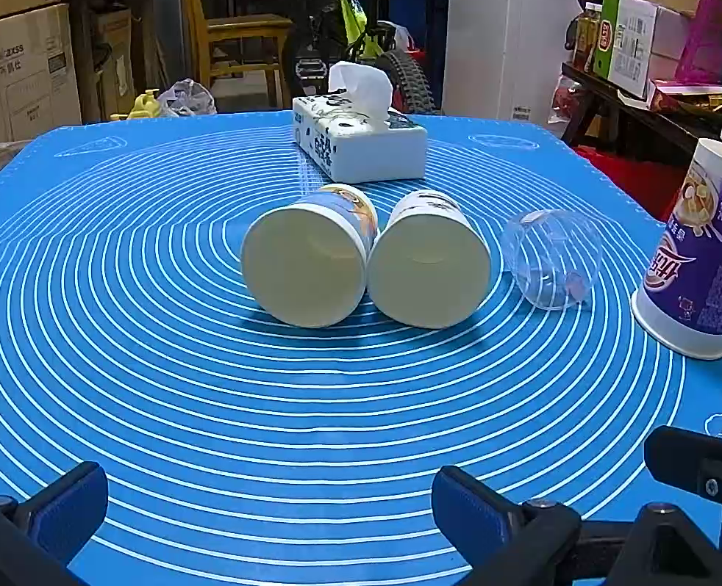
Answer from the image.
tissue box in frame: yep
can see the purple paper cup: yep
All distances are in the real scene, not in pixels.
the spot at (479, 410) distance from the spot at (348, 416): 63 mm
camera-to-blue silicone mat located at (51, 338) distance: 276 mm
